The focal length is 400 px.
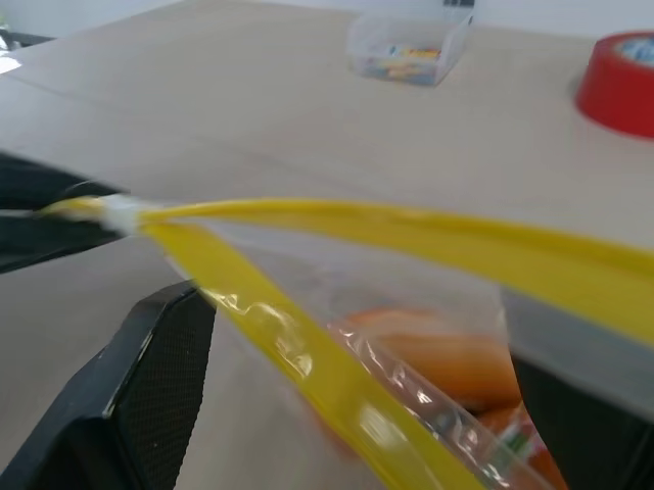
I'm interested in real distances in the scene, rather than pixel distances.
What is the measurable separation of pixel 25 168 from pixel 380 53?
38.4cm

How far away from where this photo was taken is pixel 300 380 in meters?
0.083

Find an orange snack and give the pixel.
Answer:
(450, 351)

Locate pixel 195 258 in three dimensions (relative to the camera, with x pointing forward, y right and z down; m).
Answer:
(0.087, -0.027, 0.003)

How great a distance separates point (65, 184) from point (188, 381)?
71 millimetres

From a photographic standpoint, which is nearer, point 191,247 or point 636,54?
point 191,247

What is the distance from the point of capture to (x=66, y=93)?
0.430 metres

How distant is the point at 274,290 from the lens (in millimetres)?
88

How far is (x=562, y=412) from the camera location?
7.4 cm

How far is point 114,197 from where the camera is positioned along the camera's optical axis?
0.363 feet

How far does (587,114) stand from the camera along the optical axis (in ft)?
1.052

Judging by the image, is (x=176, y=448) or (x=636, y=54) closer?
(x=176, y=448)

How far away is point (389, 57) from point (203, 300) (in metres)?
0.383

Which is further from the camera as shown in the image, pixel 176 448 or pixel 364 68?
pixel 364 68

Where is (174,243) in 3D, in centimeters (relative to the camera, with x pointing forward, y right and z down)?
(8.8, -3.2, 0.0)

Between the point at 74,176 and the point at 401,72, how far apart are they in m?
0.348

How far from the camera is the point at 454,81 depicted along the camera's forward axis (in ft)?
1.248

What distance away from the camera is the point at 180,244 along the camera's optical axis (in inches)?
3.45
